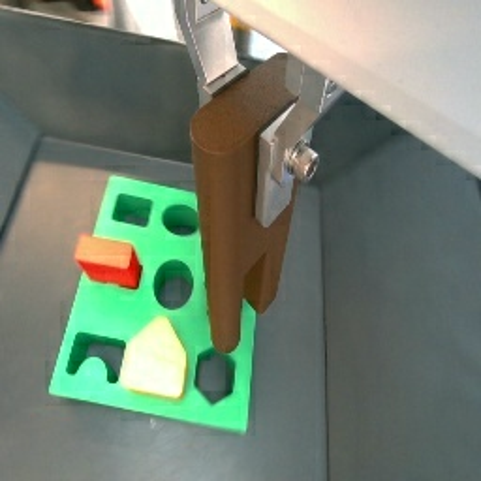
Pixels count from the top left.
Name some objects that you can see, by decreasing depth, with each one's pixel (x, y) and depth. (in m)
1. green shape sorter board: [160, 222]; 0.414 m
2. red block: [102, 260]; 0.333 m
3. yellow pentagon block: [155, 361]; 0.303 m

